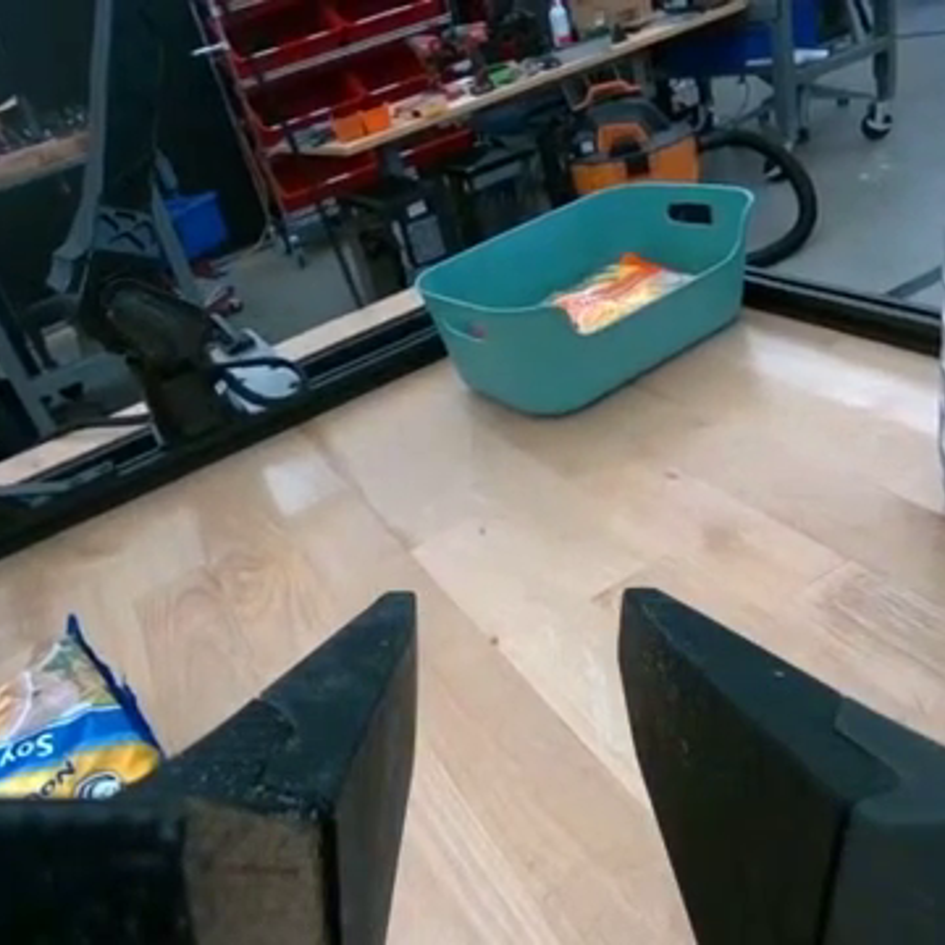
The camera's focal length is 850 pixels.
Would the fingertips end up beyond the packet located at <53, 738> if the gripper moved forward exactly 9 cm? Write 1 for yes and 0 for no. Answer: 0
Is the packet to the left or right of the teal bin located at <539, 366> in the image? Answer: Left
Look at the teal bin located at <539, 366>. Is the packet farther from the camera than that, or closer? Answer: Closer
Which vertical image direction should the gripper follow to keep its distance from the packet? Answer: Up
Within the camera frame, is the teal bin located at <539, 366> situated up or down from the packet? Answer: Up
